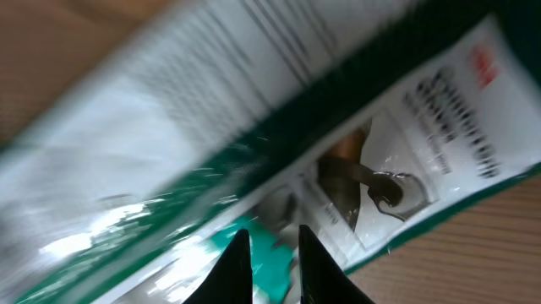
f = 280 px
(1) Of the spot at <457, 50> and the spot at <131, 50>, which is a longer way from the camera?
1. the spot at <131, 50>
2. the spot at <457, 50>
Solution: 1. the spot at <131, 50>
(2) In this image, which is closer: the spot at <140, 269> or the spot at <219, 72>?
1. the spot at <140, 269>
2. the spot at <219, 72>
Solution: 2. the spot at <219, 72>
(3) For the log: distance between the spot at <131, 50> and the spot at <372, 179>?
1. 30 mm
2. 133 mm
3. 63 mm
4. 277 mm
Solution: 2. 133 mm
